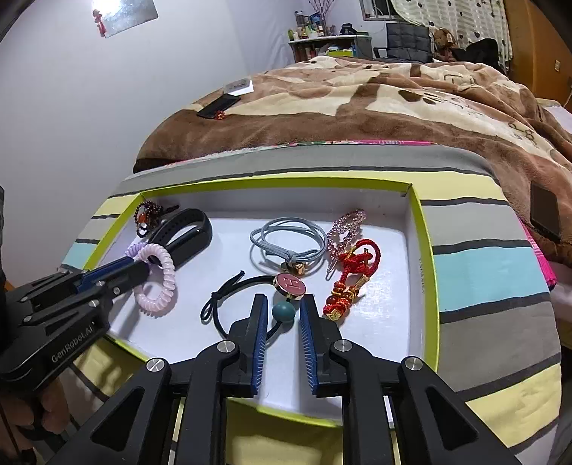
nearest to cam (pixel (181, 208)|pixel (281, 84)): pixel (181, 208)
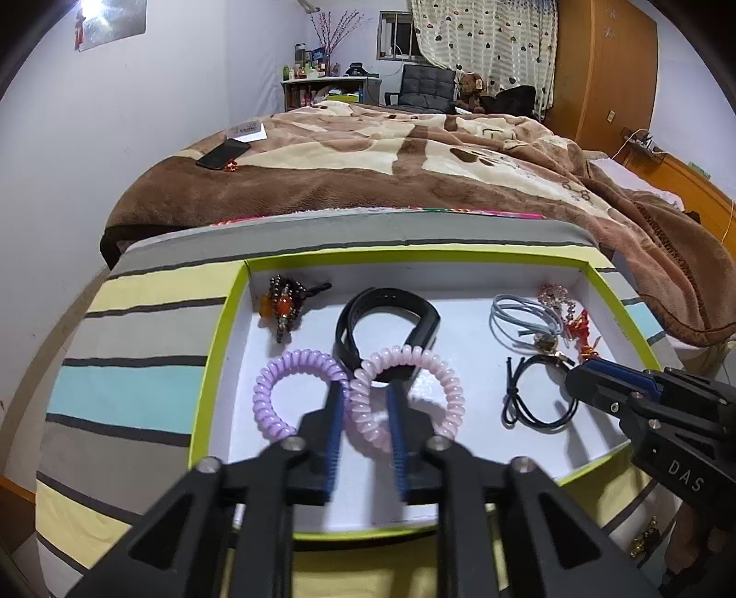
nearest to cam (pixel (285, 355)|pixel (558, 258)): pixel (285, 355)
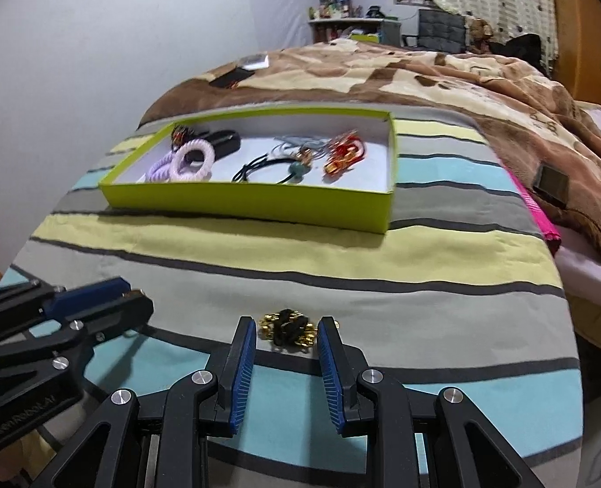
nearest to cam (pixel (390, 390)|pixel (208, 265)): pixel (390, 390)
